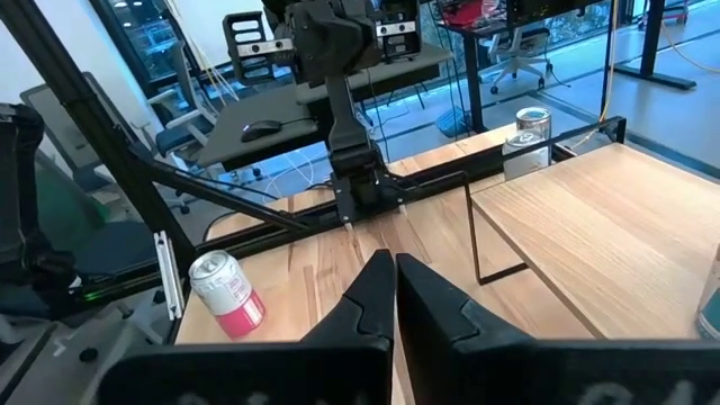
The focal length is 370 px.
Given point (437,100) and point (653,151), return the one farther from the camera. Point (437,100)
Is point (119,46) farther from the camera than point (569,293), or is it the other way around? Point (119,46)
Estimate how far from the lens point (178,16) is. About 271 centimeters
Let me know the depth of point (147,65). About 319 centimeters
